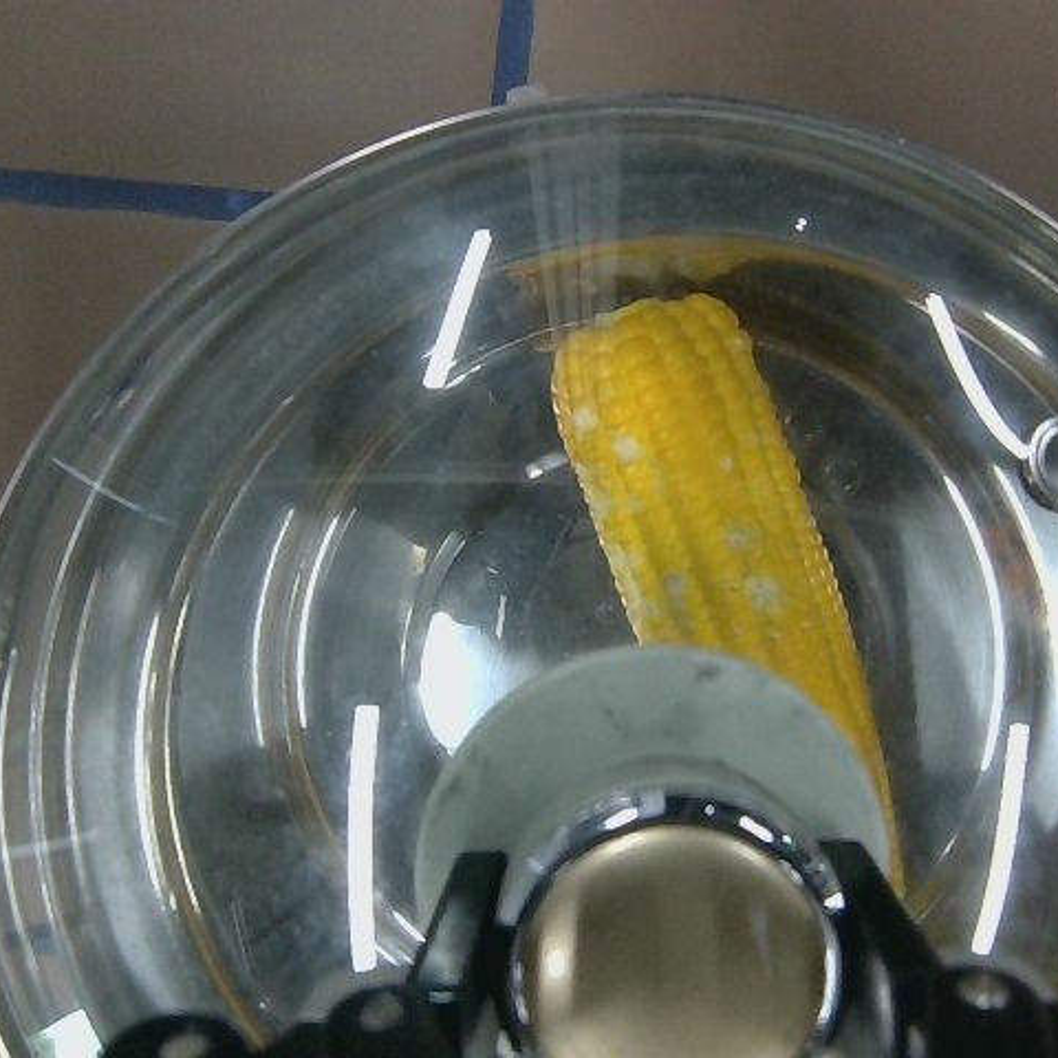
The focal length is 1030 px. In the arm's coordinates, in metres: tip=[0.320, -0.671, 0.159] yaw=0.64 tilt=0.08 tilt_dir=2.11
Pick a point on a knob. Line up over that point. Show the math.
Knob: at (677, 970)
Where the gripper would land: (655, 898)
Error right in the picture ≈ 0.000 m
Error up in the picture ≈ 0.006 m, ignoring height (the point only appears below the landing spot because of the viewpoint)
Picture right, in the arm's axes = (cos(yaw), sin(yaw)) = (cos(0.64), sin(0.64)) = (0.802, 0.597)
Picture up, in the arm's axes = (-sin(yaw), cos(yaw)) = (-0.597, 0.802)
Move = error right * picture right + error up * picture up = 0.000 * (0.802, 0.597) + 0.006 * (-0.597, 0.802) = (-0.004, 0.005) m
Goal = tip + move = (0.320, -0.671) + (-0.004, 0.005) = (0.316, -0.666) m
Distance to move = sqrt((-0.004)^2 + 0.005^2) = 0.006 m
Lined up before moving (within 0.02 m)? 0.006 < 0.02, so yes
